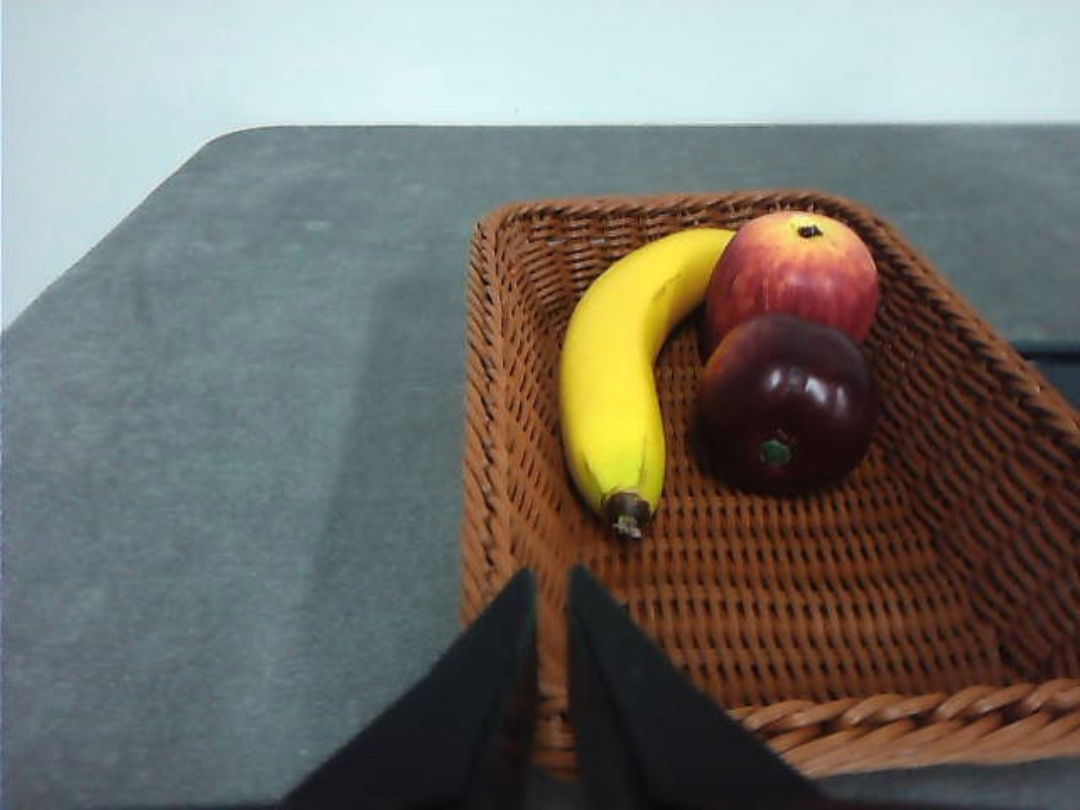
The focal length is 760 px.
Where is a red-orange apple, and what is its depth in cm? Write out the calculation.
Position in the image: (793, 272)
Opposite edges: (711, 280), (878, 274)
Size in pixels = √((878 − 711)² + (280 − 274)²) = 167 px
True size ≈ 6.6 cm
Depth = focal length × true size / size in pixels = 760 × 6.6 / 167 = 30.0 cm
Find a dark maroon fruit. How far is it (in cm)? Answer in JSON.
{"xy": [785, 407], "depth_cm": 26.1}
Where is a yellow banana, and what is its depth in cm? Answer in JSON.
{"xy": [616, 361], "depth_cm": 29.1}
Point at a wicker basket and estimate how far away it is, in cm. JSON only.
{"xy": [844, 677], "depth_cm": 22.8}
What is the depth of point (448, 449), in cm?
32.7
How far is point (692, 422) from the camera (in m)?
0.327
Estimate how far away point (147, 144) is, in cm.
67.6
